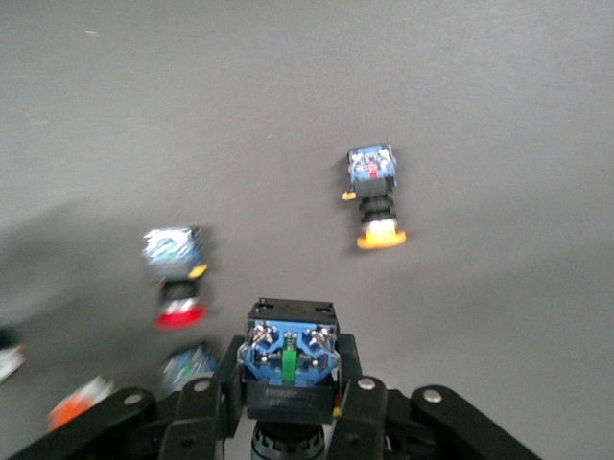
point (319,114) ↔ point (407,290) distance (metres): 0.166
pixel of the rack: No rack in view
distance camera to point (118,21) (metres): 0.293
